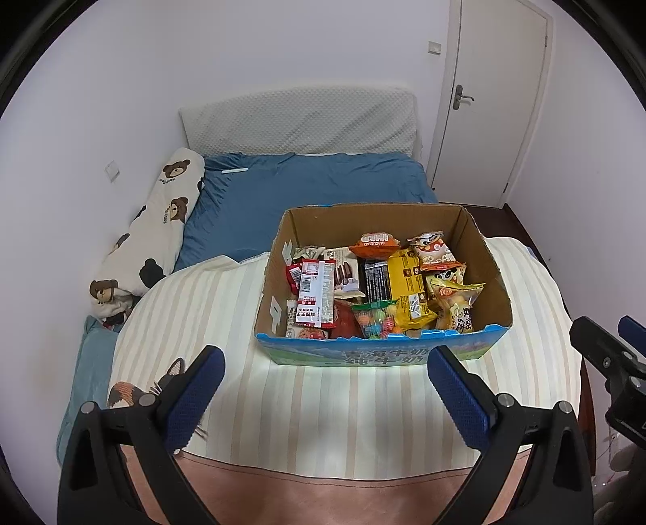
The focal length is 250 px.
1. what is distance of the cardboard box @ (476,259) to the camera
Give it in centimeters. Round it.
around 33 centimeters
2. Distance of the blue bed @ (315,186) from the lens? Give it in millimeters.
around 1200 millimeters
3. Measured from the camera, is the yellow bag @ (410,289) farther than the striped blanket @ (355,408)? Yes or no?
yes
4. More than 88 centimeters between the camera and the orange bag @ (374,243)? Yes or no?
no
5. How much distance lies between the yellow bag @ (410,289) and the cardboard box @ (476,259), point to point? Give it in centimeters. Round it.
around 12 centimeters
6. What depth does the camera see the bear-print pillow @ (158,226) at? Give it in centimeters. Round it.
around 88 centimeters
